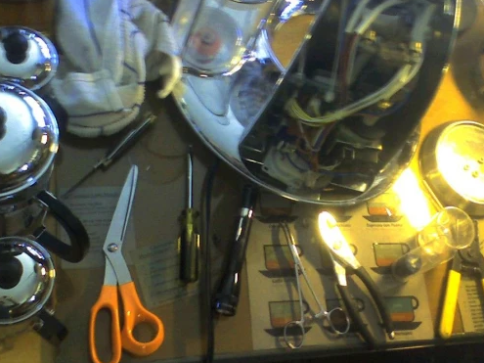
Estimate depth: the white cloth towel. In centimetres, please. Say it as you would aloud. One hundred centimetres.
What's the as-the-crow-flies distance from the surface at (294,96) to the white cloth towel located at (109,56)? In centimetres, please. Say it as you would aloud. Twenty-one centimetres.
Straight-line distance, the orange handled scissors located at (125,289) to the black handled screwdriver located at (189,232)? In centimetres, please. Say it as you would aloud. Nine centimetres.
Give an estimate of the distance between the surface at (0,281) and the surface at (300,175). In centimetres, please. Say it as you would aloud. Thirty-three centimetres.
